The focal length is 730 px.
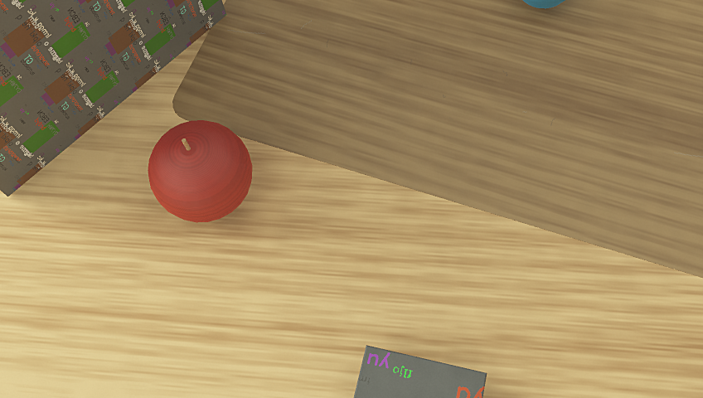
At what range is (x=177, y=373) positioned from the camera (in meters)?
0.43

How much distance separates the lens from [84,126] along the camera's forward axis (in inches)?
19.69

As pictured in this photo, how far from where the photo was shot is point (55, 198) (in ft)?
1.59

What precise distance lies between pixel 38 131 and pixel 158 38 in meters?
0.10

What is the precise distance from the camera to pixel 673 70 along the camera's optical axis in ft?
1.63

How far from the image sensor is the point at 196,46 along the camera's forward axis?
1.743ft

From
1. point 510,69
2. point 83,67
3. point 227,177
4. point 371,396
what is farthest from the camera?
point 510,69

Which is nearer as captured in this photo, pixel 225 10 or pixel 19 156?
pixel 19 156

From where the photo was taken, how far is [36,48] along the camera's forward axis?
0.43m

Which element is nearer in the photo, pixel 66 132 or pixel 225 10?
pixel 66 132

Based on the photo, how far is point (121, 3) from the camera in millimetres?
455

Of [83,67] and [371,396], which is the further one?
[83,67]

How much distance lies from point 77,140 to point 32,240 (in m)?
0.07

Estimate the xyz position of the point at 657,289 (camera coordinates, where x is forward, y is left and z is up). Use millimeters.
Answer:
(435, -183, -54)

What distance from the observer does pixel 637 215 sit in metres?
0.46

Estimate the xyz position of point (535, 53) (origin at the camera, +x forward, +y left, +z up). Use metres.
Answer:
(0.510, -0.128, 0.102)

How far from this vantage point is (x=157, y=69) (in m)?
0.52

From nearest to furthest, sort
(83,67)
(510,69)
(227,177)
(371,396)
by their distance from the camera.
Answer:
(371,396) → (227,177) → (83,67) → (510,69)

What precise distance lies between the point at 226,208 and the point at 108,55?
0.13 metres

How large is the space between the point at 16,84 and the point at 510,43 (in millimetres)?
324

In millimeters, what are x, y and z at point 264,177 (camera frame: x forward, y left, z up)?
(483, 57, 14)

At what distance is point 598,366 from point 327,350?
6.17 inches

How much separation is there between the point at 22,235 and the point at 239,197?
152 mm
